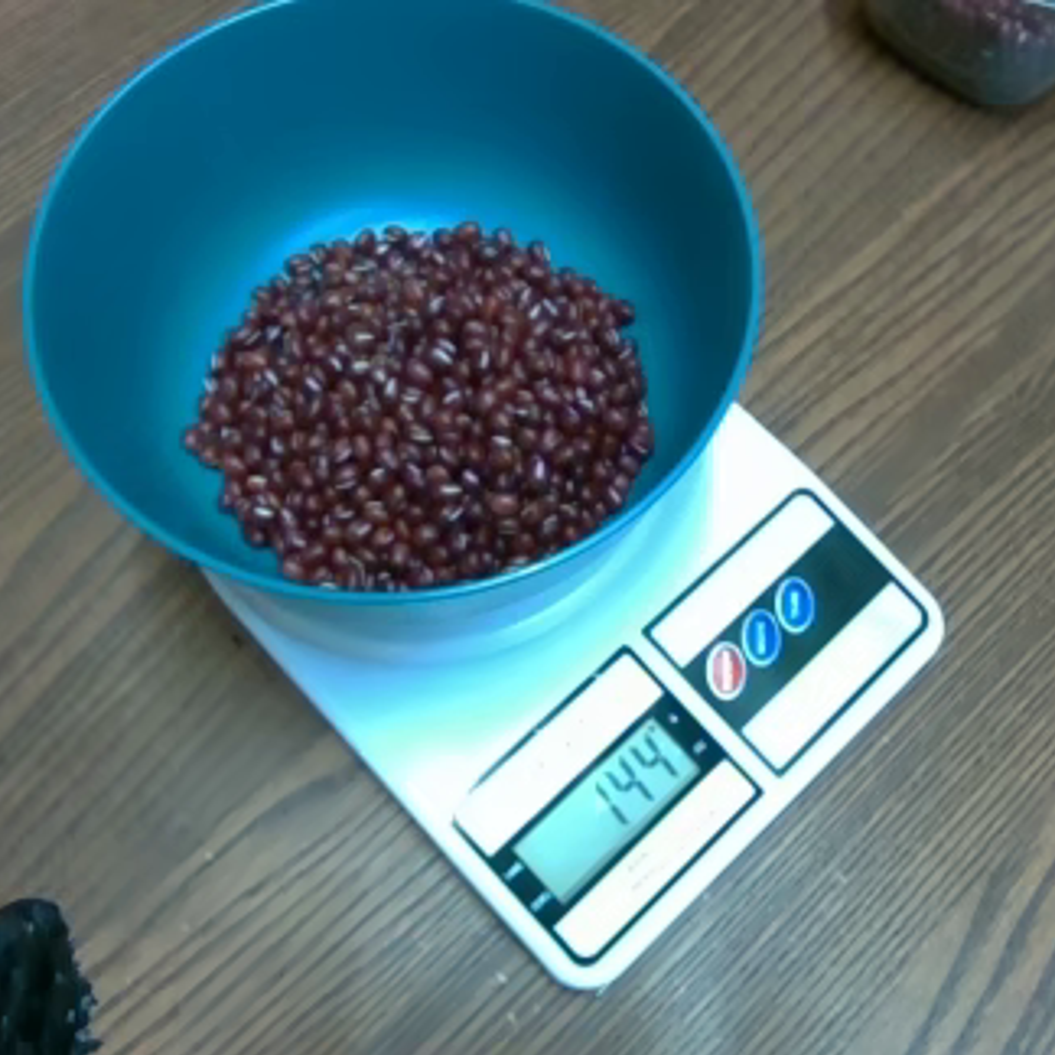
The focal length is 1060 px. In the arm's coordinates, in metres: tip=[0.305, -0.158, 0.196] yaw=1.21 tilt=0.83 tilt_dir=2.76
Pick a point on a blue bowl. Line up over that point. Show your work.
Blue bowl: at (346, 115)
Going straight down, the gripper lands at: (569, 987)
Gap right in the image ≈ -0.068 m
Gap up in the image ≈ 0.226 m
Image right, in the arm's axes = (cos(yaw), sin(yaw)) = (cos(1.21), sin(1.21)) = (0.353, 0.936)
Image up, in the arm's axes = (-sin(yaw), cos(yaw)) = (-0.936, 0.353)
Move = gap right × image right + gap up × image up = -0.068 × (0.353, 0.936) + 0.226 × (-0.936, 0.353) = (-0.236, 0.016) m
Target = tip + move = (0.305, -0.158) + (-0.236, 0.016) = (0.069, -0.142) m
Distance to move = √((-0.236)² + 0.016²) = 0.237 m
Lined up before moving (within 0.02 m)? 0.237 ≥ 0.02, so no
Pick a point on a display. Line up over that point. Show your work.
Display: at (620, 796)
Going straight down, the gripper lands at: (569, 987)
Gap right in the image ≈ 0.012 m
Gap up in the image ≈ 0.050 m
Image right, in the arm's axes = (cos(yaw), sin(yaw)) = (cos(1.21), sin(1.21)) = (0.353, 0.936)
Image up, in the arm's axes = (-sin(yaw), cos(yaw)) = (-0.936, 0.353)
Move = gap right × image right + gap up × image up = 0.012 × (0.353, 0.936) + 0.050 × (-0.936, 0.353) = (-0.043, 0.029) m
Target = tip + move = (0.305, -0.158) + (-0.043, 0.029) = (0.262, -0.129) m
Distance to move = √((-0.043)² + 0.029²) = 0.052 m
Lined up before moving (within 0.02 m)? 0.052 ≥ 0.02, so no
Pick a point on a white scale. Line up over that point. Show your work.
White scale: at (607, 727)
Going straight down, the gripper lands at: (569, 987)
Gap right in the image ≈ 0.009 m
Gap up in the image ≈ 0.067 m
Image right, in the arm's axes = (cos(yaw), sin(yaw)) = (cos(1.21), sin(1.21)) = (0.353, 0.936)
Image up, in the arm's axes = (-sin(yaw), cos(yaw)) = (-0.936, 0.353)
Move = gap right × image right + gap up × image up = 0.009 × (0.353, 0.936) + 0.067 × (-0.936, 0.353) = (-0.060, 0.032) m
Target = tip + move = (0.305, -0.158) + (-0.060, 0.032) = (0.245, -0.126) m
Distance to move = √((-0.060)² + 0.032²) = 0.068 m
Lined up before moving (within 0.02 m)? 0.068 ≥ 0.02, so no
